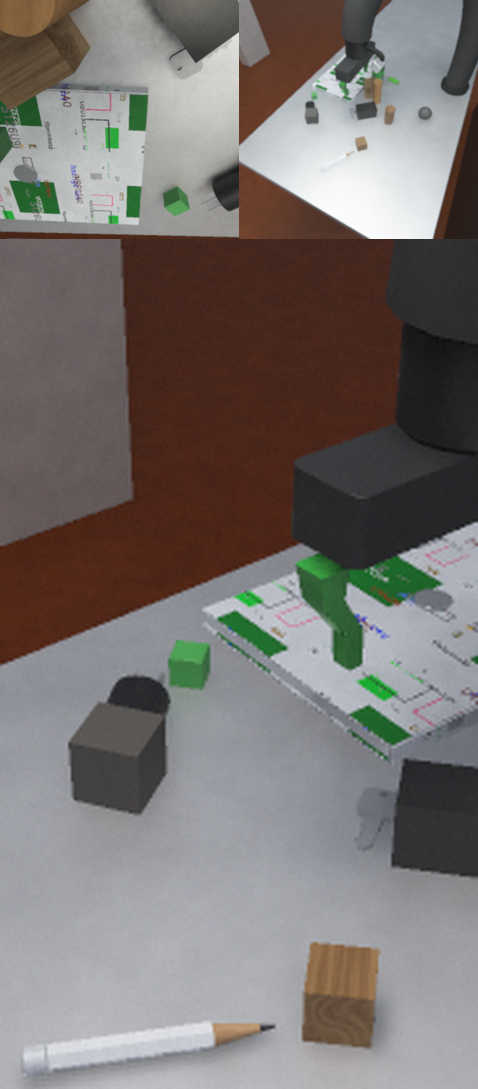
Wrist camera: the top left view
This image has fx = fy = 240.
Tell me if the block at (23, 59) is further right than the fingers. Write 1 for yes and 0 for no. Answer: 0
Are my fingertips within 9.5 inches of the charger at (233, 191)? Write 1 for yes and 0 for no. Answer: 1
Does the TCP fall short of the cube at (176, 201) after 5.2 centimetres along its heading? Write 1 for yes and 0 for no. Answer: 1
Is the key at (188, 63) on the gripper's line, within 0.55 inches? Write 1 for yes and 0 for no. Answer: 0
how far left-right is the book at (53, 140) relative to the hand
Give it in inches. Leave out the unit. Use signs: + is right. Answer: -3.0
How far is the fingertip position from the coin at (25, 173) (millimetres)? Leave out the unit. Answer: 167
